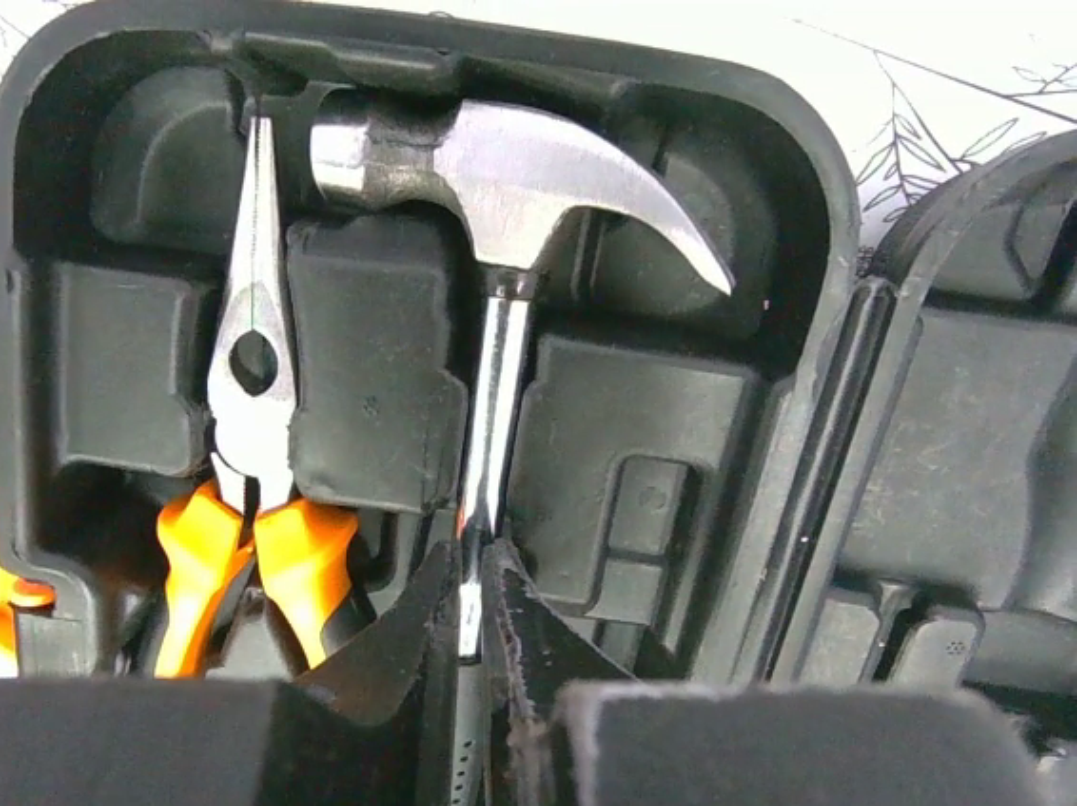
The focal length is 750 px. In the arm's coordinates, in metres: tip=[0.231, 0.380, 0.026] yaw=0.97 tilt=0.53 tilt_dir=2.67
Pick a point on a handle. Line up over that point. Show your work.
Handle: pixel (301, 537)
Spot straight below the gripper: (471, 557)
Error right in the image ≈ -0.033 m
Error up in the image ≈ 0.004 m
Image right, in the arm's axes = (cos(yaw), sin(yaw)) = (cos(0.97), sin(0.97)) = (0.565, 0.825)
Image up, in the arm's axes = (-sin(yaw), cos(yaw)) = (-0.825, 0.565)
Move = error right × image right + error up × image up = -0.033 × (0.565, 0.825) + 0.004 × (-0.825, 0.565) = (-0.022, -0.025) m
Goal = tip + move = (0.231, 0.380) + (-0.022, -0.025) = (0.209, 0.355) m
Length of the move = √((-0.022)² + (-0.025)²) = 0.033 m
Lined up before the move (within 0.02 m)? 0.033 ≥ 0.02, so no
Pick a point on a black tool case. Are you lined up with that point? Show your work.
Black tool case: pixel (800, 476)
Spot straight below the gripper: (471, 557)
Error right in the image ≈ 0.060 m
Error up in the image ≈ 0.020 m
Image right, in the arm's axes = (cos(yaw), sin(yaw)) = (cos(0.97), sin(0.97)) = (0.565, 0.825)
Image up, in the arm's axes = (-sin(yaw), cos(yaw)) = (-0.825, 0.565)
Move = error right × image right + error up × image up = 0.060 × (0.565, 0.825) + 0.020 × (-0.825, 0.565) = (0.017, 0.061) m
Goal = tip + move = (0.231, 0.380) + (0.017, 0.061) = (0.248, 0.441) m
Length of the move = √(0.017² + 0.061²) = 0.063 m
Lined up (within 0.02 m)? 0.063 ≥ 0.02, so no
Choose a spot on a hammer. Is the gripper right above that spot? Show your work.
Hammer: pixel (512, 170)
Spot straight below the gripper: (471, 557)
Error right in the image ≈ 0.009 m
Error up in the image ≈ 0.073 m
Image right, in the arm's axes = (cos(yaw), sin(yaw)) = (cos(0.97), sin(0.97)) = (0.565, 0.825)
Image up, in the arm's axes = (-sin(yaw), cos(yaw)) = (-0.825, 0.565)
Move = error right × image right + error up × image up = 0.009 × (0.565, 0.825) + 0.073 × (-0.825, 0.565) = (-0.055, 0.049) m
Goal = tip + move = (0.231, 0.380) + (-0.055, 0.049) = (0.176, 0.429) m
Length of the move = √((-0.055)² + 0.049²) = 0.074 m
Lined up (within 0.02 m)? 0.074 ≥ 0.02, so no
